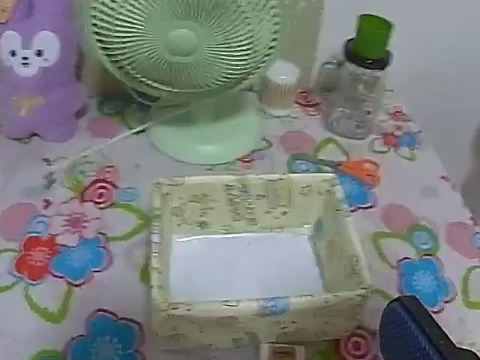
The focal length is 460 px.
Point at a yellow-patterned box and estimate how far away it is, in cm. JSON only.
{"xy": [256, 259], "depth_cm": 51.0}
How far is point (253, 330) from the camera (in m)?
0.401
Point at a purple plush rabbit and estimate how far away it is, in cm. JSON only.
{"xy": [40, 97], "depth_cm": 62.4}
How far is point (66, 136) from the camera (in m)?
0.673
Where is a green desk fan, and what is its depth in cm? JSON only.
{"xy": [181, 6], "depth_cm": 43.7}
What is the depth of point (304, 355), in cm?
41.4
